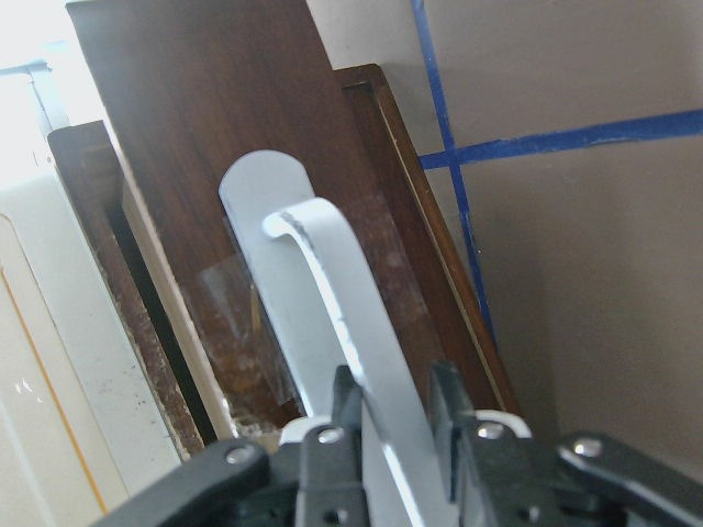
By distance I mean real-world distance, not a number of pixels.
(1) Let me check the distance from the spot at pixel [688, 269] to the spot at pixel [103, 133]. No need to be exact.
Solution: 11 inches
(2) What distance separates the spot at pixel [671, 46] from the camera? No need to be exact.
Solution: 8 inches
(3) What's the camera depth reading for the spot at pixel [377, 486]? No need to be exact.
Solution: 6 inches
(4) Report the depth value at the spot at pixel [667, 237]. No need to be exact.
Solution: 9 inches
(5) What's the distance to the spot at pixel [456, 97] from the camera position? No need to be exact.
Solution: 12 inches
